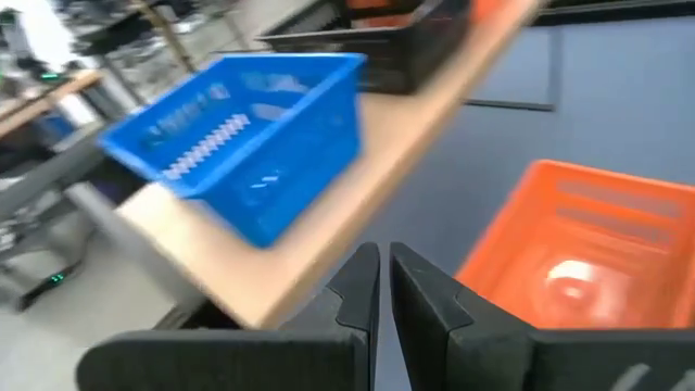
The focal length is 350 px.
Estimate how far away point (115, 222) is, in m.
0.19
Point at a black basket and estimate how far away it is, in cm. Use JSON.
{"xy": [406, 50], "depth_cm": 22.3}
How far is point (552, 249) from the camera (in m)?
0.29
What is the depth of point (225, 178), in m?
0.15
